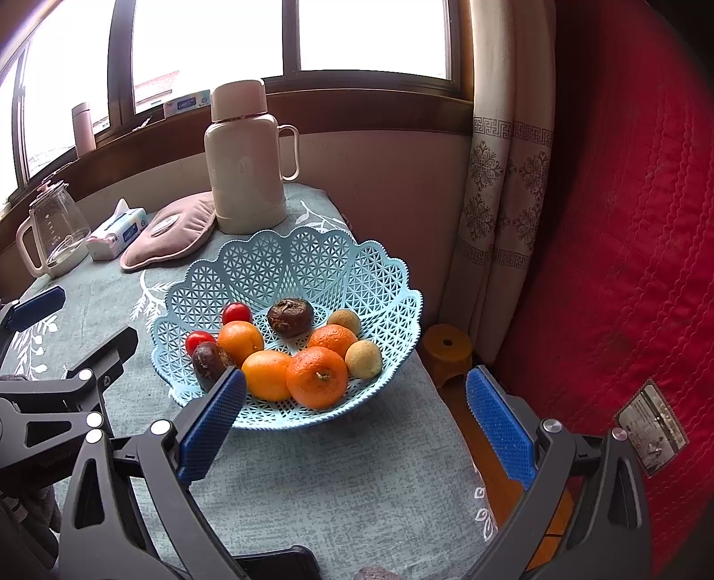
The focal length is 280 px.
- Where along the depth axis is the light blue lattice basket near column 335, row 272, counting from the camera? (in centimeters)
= 27.8
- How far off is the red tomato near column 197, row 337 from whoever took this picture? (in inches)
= 7.3
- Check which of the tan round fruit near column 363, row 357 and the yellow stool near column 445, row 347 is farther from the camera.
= yellow stool
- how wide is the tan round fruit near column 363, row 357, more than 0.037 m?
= nope
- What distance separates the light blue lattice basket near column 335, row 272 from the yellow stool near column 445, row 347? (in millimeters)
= 794
